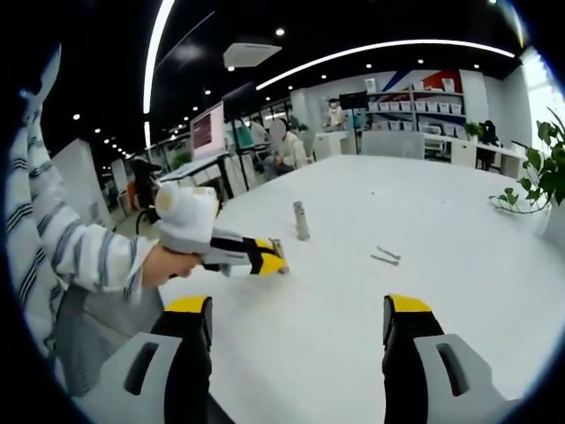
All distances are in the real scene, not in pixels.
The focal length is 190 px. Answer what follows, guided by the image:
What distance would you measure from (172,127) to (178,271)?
613.9 cm

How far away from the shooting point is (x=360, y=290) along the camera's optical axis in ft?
0.783

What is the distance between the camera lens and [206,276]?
32.3 cm

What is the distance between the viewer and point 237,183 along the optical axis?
86.68 inches

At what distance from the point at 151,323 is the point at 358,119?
14.322ft

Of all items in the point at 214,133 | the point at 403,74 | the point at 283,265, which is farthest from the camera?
the point at 403,74

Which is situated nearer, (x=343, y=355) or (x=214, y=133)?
(x=343, y=355)

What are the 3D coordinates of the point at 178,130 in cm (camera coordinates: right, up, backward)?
(-349.9, 263.4, -457.0)

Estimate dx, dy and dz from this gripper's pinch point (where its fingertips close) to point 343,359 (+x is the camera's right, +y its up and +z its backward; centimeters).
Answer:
(5.2, -9.5, -2.8)

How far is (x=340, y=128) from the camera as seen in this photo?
4.247 meters

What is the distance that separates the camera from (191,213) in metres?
0.174

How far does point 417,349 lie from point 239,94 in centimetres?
222.1

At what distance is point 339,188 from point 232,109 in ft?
5.868

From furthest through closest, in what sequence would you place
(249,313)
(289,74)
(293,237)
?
(289,74), (293,237), (249,313)

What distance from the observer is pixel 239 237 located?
0.915 ft

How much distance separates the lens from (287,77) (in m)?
4.843

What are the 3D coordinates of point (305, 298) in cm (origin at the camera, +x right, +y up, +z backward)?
(1.9, -11.7, -24.7)

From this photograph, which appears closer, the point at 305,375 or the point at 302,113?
the point at 305,375

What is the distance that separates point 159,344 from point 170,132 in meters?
6.231

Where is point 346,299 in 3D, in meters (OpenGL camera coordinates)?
(0.074, -0.115, -0.230)

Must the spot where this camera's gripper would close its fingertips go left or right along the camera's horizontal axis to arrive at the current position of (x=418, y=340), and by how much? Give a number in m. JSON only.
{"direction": "right", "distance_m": 0.070}

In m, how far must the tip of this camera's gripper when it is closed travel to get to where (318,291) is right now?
0.143

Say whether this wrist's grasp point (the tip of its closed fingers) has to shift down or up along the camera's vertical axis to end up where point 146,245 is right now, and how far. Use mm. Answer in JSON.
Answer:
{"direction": "up", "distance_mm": 26}

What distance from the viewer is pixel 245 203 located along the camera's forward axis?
2.117ft

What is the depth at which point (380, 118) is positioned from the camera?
428.4 centimetres

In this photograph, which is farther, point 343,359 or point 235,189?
point 235,189

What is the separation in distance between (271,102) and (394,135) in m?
5.809
